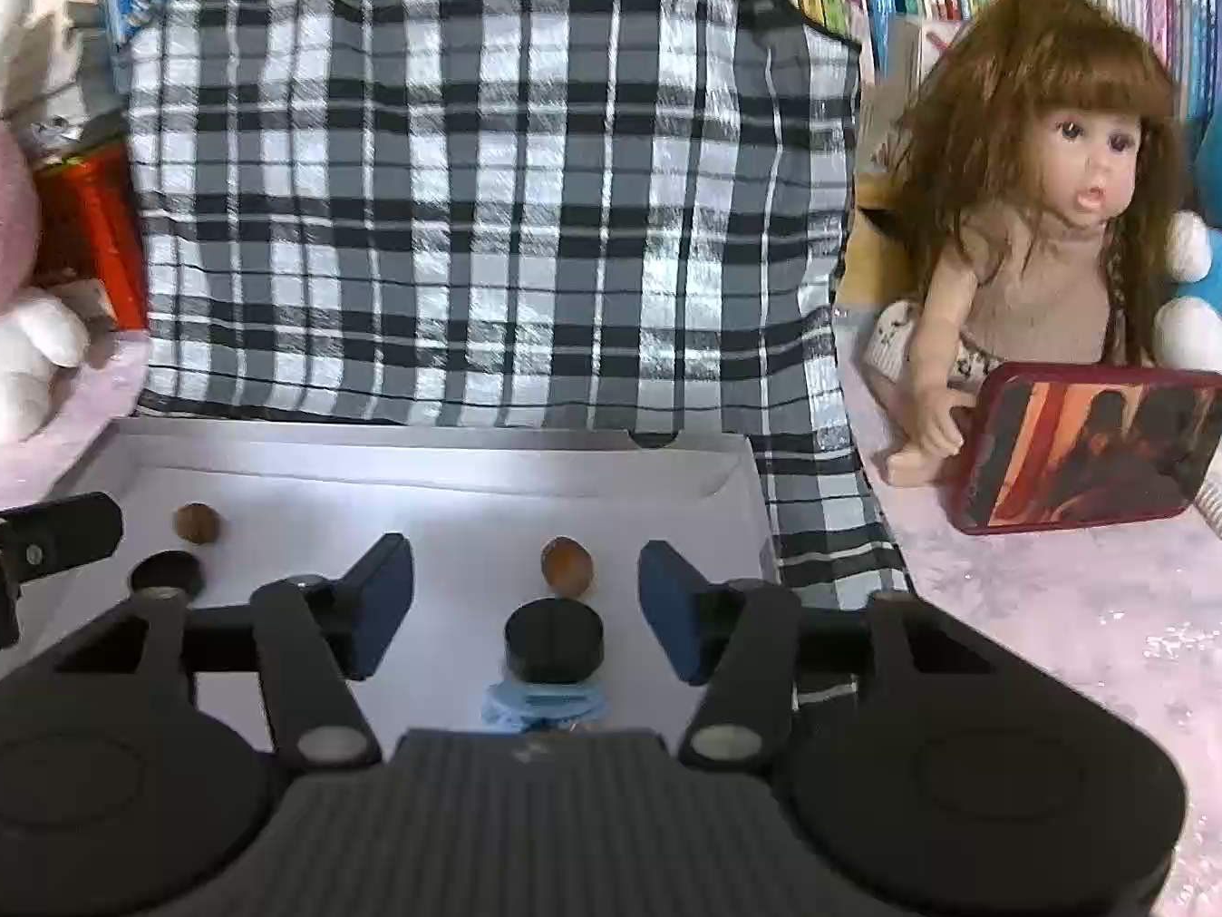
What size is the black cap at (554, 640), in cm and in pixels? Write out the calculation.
True span ≈ 3.3 cm
Endpoints: (505, 640), (603, 640)
Apparent span = 603 - 505 = 98 px
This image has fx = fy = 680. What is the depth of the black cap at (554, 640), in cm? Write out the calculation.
Depth = focal length * true span / apparent span = 680 * 3.3 / 98 = 22.9 cm
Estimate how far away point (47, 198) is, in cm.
35.9
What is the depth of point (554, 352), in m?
0.347
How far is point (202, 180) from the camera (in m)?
0.329
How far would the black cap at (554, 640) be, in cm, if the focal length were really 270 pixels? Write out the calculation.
Depth = focal length * true span / apparent span = 270 * 3.3 / 98 = 9.1 cm
